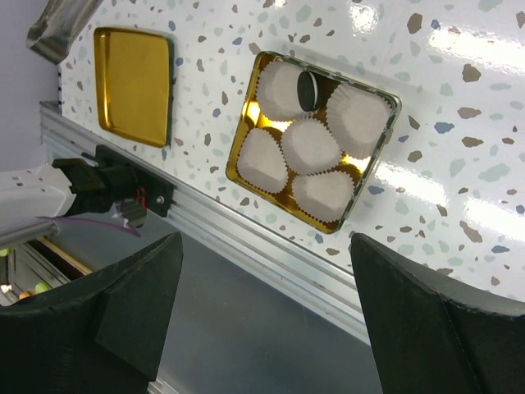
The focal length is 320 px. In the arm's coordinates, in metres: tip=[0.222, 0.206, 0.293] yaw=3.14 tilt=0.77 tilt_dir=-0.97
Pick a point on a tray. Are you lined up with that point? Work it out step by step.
Tray: pixel (358, 168)
Going straight down, the gripper lands at: (378, 164)
Offset right in the picture ≈ -0.022 m
Offset up in the picture ≈ -0.005 m
Picture right, in the arm's axes = (cos(yaw), sin(yaw)) = (cos(3.14), sin(3.14)) = (-1.000, 0.002)
Picture up, in the arm's axes = (-sin(yaw), cos(yaw)) = (-0.002, -1.000)
Move = offset right * picture right + offset up * picture up = -0.022 * (-1.000, 0.002) + (-0.005) * (-0.002, -1.000) = (0.022, 0.005) m
Target = tip + move = (0.222, 0.206) + (0.022, 0.005) = (0.244, 0.211) m
Distance to move = sqrt(0.022^2 + 0.005^2) = 0.023 m
Lined up (within 0.02 m)? 0.023 >= 0.02, so no
